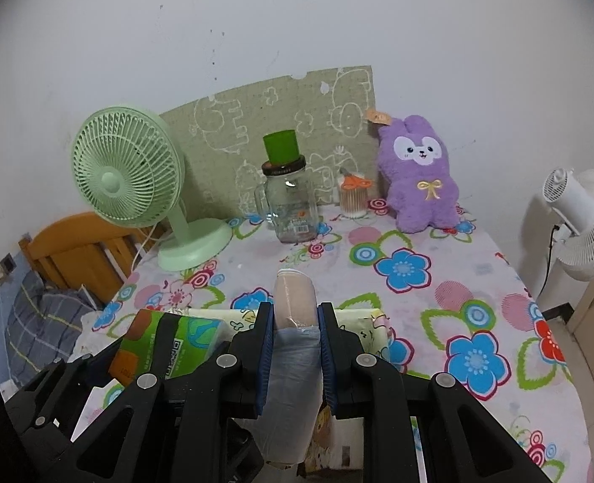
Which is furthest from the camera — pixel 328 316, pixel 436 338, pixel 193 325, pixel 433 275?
pixel 433 275

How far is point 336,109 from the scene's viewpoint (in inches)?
17.76

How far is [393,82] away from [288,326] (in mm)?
493

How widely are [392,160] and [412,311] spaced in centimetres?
25.8

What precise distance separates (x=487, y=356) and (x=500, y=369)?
2.3cm

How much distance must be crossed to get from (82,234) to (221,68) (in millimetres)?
662

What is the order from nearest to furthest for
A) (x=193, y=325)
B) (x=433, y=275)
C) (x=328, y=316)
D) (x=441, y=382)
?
(x=441, y=382) < (x=328, y=316) < (x=193, y=325) < (x=433, y=275)

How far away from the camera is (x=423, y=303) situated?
11.22 inches

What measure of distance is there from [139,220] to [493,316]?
1.743ft

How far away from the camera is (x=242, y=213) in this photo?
59.3 centimetres

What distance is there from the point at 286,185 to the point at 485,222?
20.67 inches

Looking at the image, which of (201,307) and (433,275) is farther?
(201,307)

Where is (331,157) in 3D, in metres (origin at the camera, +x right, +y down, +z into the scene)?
(0.070, -0.171, 0.506)

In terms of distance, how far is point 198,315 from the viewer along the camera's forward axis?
8.28 inches

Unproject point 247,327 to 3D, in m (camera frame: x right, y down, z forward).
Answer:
(-0.041, 0.071, 0.204)

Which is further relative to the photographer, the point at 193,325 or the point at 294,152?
the point at 294,152

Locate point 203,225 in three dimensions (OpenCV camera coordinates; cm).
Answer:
(-20.3, -3.6, 54.1)

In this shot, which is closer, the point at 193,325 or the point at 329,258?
the point at 193,325

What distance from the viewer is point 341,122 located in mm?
464

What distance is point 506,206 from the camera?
1.672 ft

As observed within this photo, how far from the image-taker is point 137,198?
333 mm

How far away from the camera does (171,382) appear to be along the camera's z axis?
0.066 metres

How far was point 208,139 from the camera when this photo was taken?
1.643 feet
